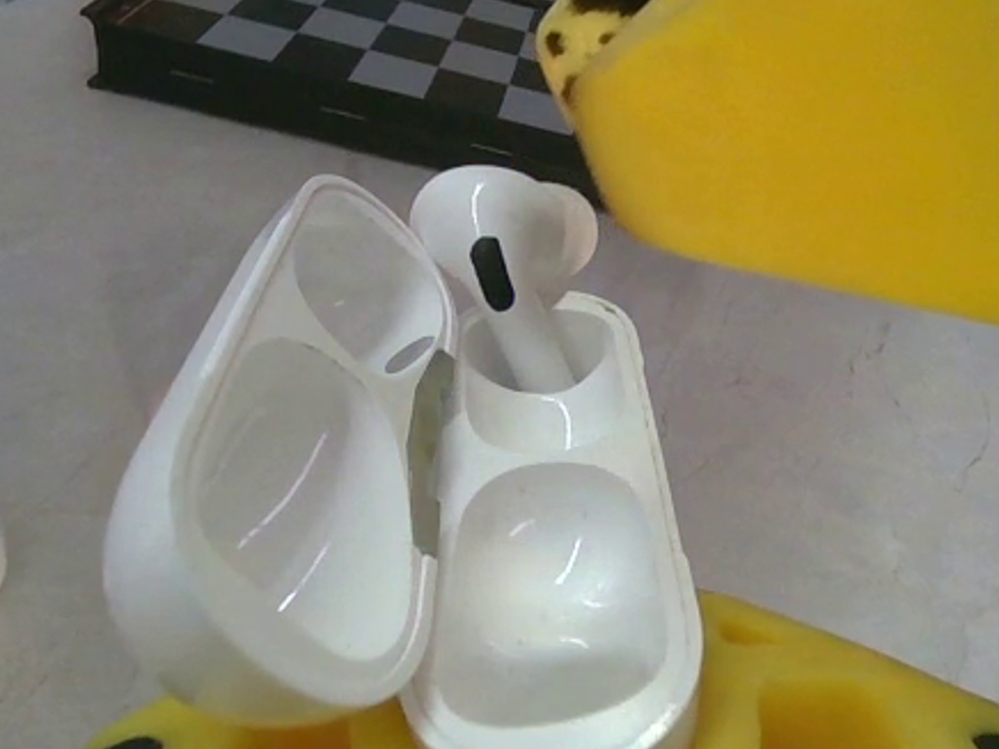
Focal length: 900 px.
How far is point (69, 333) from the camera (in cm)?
34.3
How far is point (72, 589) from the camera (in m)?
0.27
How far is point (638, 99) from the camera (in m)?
0.06
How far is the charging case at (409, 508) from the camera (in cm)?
5.9
